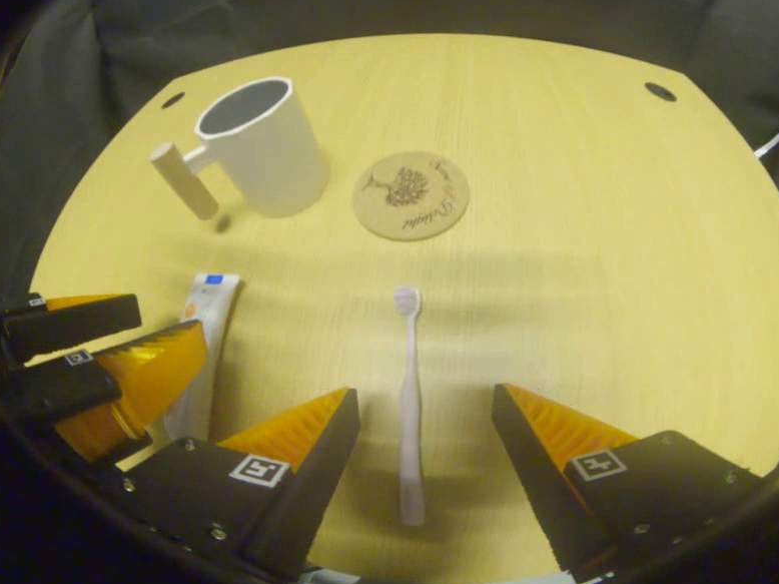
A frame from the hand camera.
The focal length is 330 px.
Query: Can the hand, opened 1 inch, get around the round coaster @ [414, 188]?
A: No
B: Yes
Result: A: No
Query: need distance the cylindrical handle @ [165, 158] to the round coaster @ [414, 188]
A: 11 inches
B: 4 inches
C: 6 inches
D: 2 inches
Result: C: 6 inches
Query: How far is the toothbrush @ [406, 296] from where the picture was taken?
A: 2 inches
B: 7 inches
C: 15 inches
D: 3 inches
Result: B: 7 inches
